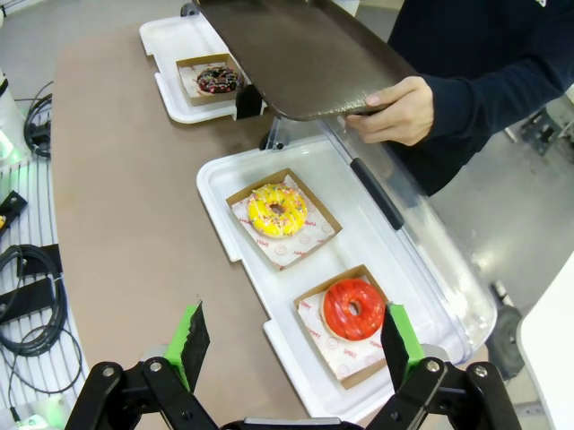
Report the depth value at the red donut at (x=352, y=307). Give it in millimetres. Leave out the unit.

454

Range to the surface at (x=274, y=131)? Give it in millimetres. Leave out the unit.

520

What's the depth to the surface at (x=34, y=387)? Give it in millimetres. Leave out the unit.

416

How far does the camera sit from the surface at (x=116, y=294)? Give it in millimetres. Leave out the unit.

419

